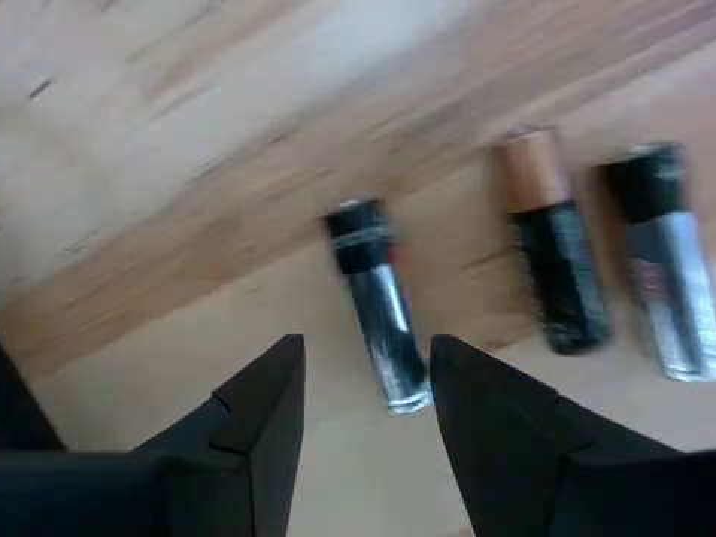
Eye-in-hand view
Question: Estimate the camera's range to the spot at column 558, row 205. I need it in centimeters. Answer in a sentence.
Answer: Seen from the camera, the spot at column 558, row 205 lies at a depth of 10.5 centimetres.

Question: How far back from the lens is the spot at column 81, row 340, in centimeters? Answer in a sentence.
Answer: The z-distance from the camera to the spot at column 81, row 340 is 13.7 centimetres.

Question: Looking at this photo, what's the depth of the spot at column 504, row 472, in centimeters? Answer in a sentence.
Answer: The spot at column 504, row 472 lies at roughly 6.9 centimetres from the camera.

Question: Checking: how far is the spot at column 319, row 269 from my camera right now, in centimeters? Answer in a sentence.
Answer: In camera coordinates, the spot at column 319, row 269 has a depth of 12.1 centimetres.

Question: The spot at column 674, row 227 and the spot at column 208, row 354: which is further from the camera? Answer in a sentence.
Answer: Checking the spot at column 674, row 227 against the spot at column 208, row 354, the farther from the camera turns out to be the spot at column 208, row 354.

